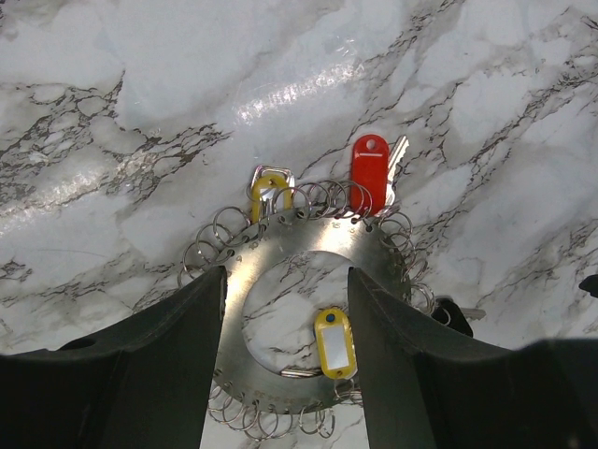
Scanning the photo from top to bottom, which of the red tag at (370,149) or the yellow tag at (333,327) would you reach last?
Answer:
the yellow tag
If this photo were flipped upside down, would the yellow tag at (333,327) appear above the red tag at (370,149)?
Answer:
yes
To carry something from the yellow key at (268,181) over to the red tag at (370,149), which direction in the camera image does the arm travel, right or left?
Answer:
right
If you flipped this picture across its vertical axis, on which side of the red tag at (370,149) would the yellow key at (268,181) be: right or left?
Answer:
right
